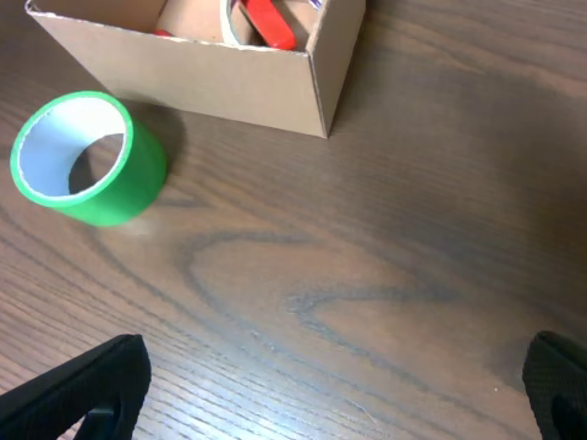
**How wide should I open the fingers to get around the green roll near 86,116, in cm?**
9.9

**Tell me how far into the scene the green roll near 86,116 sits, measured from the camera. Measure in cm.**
30.2

